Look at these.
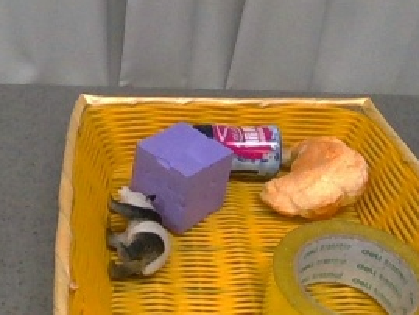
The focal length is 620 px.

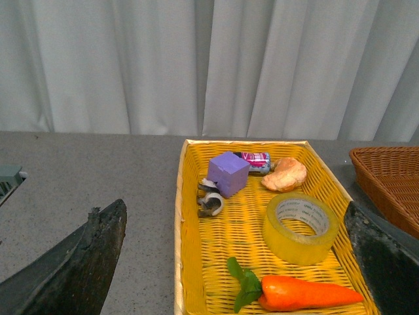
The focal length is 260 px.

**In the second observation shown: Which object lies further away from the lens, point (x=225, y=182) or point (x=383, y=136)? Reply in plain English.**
Between point (x=225, y=182) and point (x=383, y=136), the more distant from the lens is point (x=383, y=136).

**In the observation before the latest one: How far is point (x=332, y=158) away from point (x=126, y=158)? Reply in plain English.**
Between point (x=332, y=158) and point (x=126, y=158), the distance is 18.4 cm.

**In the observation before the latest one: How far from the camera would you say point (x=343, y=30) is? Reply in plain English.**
Relative to the camera, point (x=343, y=30) sits at a depth of 72.6 cm.

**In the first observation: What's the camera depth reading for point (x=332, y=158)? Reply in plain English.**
The z-distance from the camera to point (x=332, y=158) is 52.8 cm.

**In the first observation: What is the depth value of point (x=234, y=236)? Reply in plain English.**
Point (x=234, y=236) is at a depth of 51.4 cm.

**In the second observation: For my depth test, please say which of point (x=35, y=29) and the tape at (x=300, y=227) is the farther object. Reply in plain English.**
Of the pair point (x=35, y=29) and the tape at (x=300, y=227), the one farther out is point (x=35, y=29).

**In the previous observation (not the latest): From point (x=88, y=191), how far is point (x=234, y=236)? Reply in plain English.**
Point (x=234, y=236) lies at a distance from point (x=88, y=191) of about 12.5 cm.

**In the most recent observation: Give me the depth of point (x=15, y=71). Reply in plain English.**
Judging by eye, point (x=15, y=71) is 61.3 cm from the camera.

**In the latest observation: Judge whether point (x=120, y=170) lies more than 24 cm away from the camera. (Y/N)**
Y

